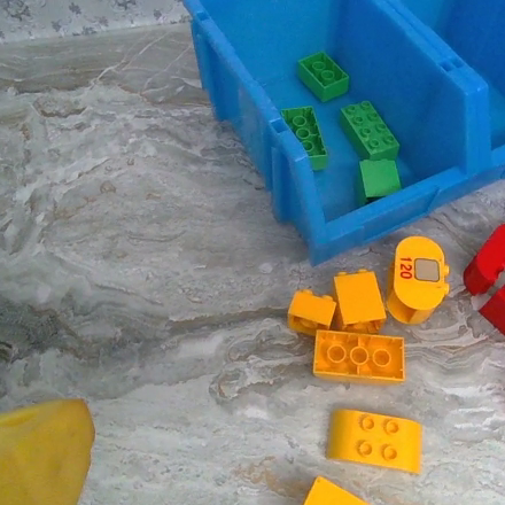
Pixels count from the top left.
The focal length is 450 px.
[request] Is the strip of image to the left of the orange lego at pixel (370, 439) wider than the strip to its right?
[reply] yes
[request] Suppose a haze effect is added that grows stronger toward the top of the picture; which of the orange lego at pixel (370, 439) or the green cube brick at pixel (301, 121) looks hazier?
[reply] the green cube brick
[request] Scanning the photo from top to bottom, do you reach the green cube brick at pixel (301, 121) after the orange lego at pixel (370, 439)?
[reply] no
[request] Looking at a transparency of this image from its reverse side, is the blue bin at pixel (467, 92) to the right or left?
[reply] left
